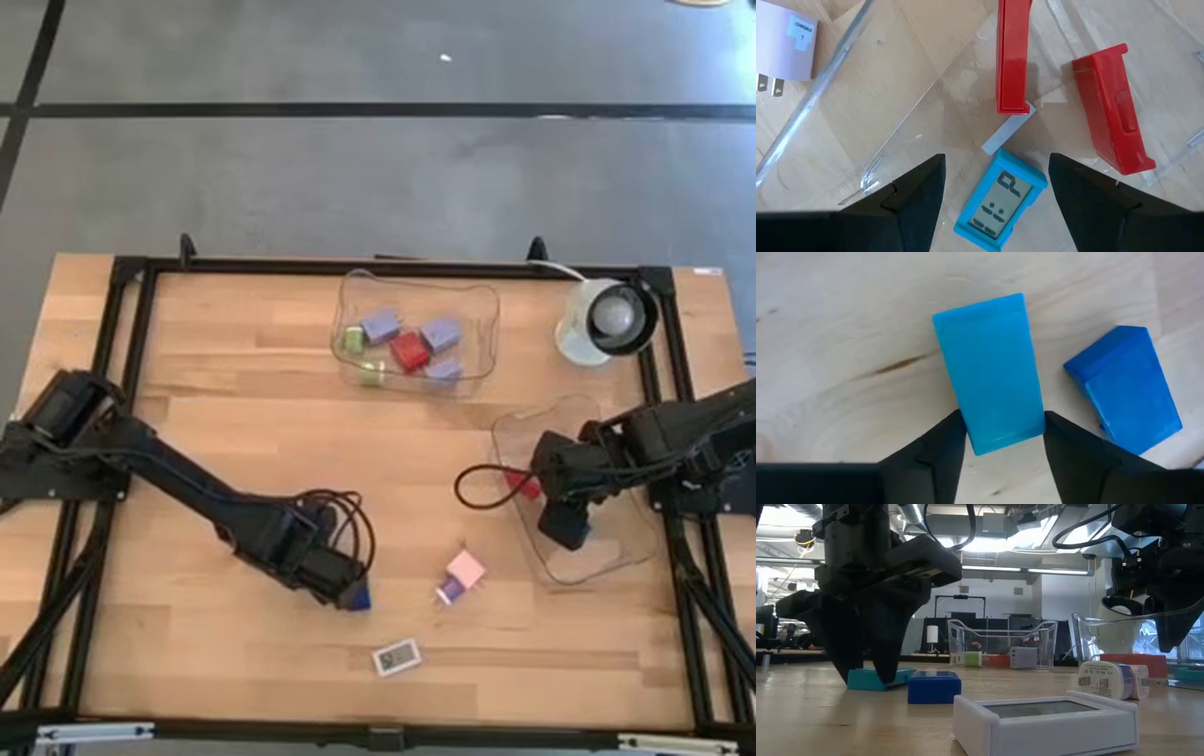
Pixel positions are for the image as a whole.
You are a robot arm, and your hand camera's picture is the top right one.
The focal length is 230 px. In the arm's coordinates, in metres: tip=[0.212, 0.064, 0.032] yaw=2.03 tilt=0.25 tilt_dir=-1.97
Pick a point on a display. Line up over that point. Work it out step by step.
Display: pixel (1000, 199)
Spot straight below the gripper: (1005, 141)
Offset right in the picture ≈ -0.002 m
Offset up in the picture ≈ -0.033 m
Picture right, in the arm's axes = (cos(yaw), sin(yaw)) = (cos(2.03), sin(2.03)) = (-0.443, 0.896)
Picture up, in the arm's axes = (-sin(yaw), cos(yaw)) = (-0.896, -0.443)
Move = offset right × picture right + offset up × picture up = -0.002 × (-0.443, 0.896) + (-0.033) × (-0.896, -0.443) = (0.030, 0.013) m
Target = tip + move = (0.212, 0.064) + (0.030, 0.013) = (0.242, 0.077) m
Length of the move = √(0.030² + 0.013²) = 0.033 m
Lined up to begin with (within 0.02 m)? 0.033 ≥ 0.02, so no
